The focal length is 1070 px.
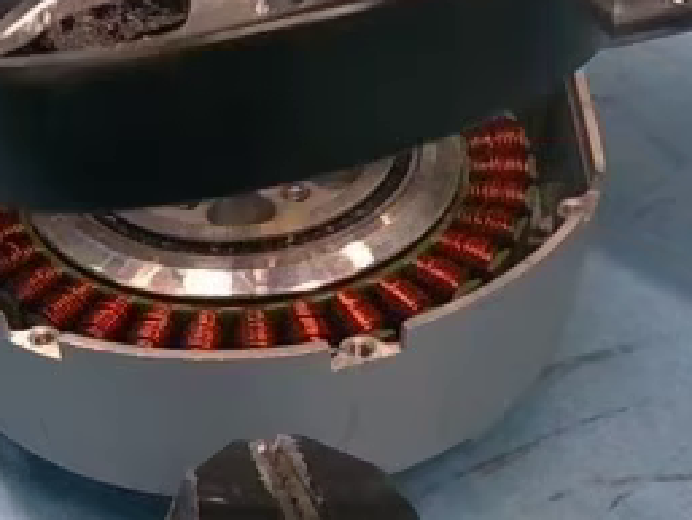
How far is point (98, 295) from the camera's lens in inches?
4.82

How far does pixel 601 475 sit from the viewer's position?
0.14 metres

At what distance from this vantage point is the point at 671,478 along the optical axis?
5.67 inches

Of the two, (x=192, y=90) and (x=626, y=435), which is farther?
(x=626, y=435)

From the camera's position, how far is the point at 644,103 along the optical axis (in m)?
0.21

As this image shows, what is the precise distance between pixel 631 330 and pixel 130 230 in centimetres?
7.7

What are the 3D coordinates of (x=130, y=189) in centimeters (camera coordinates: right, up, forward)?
(-2.1, 0.7, 10.2)

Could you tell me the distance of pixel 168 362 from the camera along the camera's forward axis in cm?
10.8

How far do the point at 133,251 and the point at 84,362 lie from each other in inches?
0.80

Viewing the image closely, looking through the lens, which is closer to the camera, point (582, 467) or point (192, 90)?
point (192, 90)

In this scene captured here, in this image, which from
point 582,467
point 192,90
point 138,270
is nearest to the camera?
point 192,90

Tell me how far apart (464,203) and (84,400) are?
5.2 centimetres

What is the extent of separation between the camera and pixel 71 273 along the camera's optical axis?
124 millimetres

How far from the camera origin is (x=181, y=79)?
0.09m

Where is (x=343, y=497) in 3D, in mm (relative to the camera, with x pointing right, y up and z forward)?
(0, -18, 82)

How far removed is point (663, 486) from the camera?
0.470 feet

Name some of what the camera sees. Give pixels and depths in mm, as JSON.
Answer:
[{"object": "motor housing", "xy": [240, 397], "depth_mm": 111}]

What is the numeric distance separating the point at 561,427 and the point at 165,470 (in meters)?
0.06
